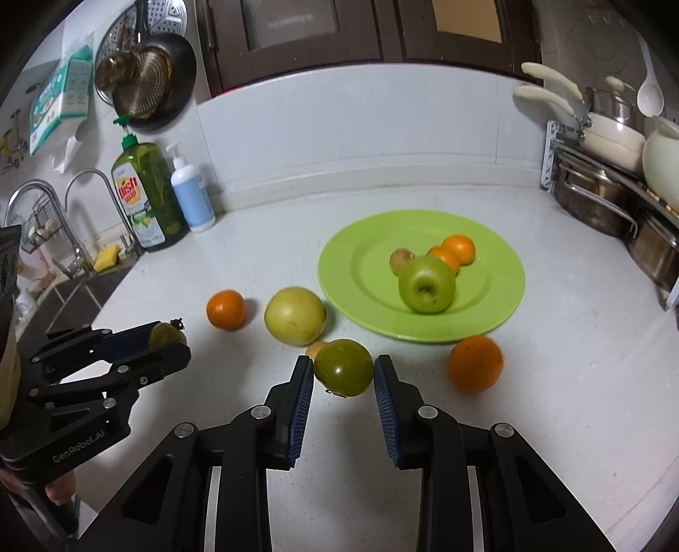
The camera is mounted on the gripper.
Pick the item nearer the photo's right edge: the green apple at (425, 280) or the big yellow-green fruit at (296, 315)? Answer: The green apple.
Suppose the frame gets spun around a half turn. Would the green apple then be to the right or left of the big yellow-green fruit at (296, 315)? Answer: Left.
